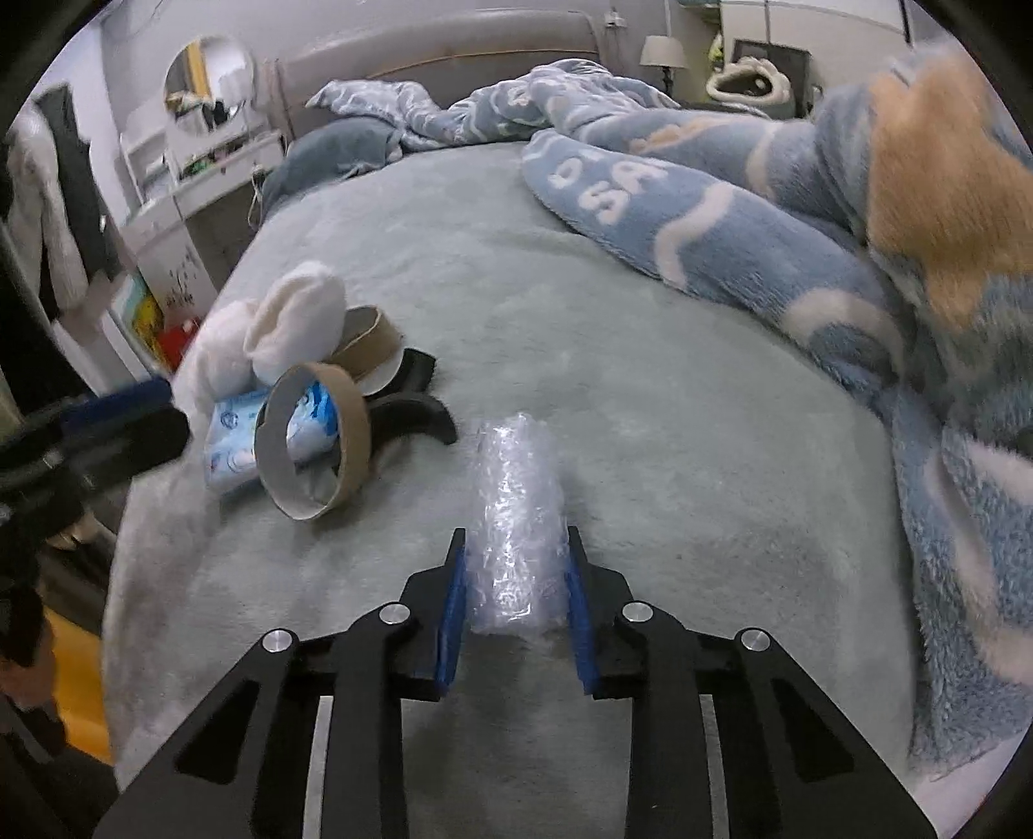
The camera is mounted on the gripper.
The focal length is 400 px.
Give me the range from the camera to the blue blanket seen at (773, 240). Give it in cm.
The depth is 15.4 centimeters.
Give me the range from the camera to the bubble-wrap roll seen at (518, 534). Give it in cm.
The depth is 9.7 centimeters.
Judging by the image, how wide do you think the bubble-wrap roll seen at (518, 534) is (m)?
About 0.025 meters across.
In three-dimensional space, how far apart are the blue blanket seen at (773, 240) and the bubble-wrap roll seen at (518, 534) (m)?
Roughly 0.190 meters in a straight line.
